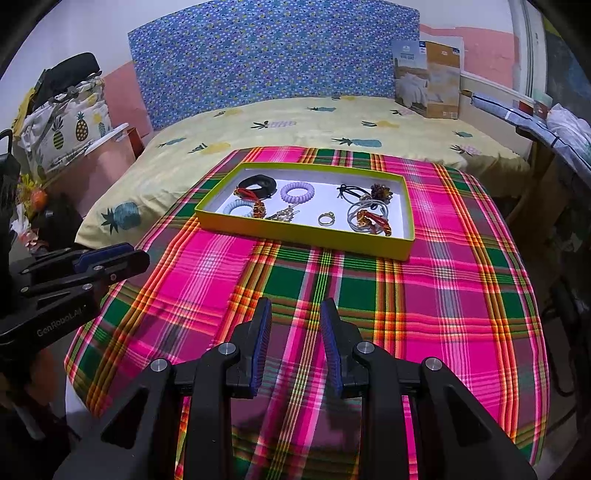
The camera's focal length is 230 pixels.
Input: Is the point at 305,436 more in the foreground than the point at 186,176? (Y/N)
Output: Y
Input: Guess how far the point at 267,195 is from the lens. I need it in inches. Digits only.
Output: 13.6
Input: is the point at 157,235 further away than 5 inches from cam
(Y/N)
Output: Y
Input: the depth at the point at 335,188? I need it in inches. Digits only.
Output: 13.8
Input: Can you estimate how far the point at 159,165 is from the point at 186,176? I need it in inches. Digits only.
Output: 8.8
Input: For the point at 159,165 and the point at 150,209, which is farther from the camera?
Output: point at 159,165
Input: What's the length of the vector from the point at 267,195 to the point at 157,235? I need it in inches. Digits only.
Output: 7.3
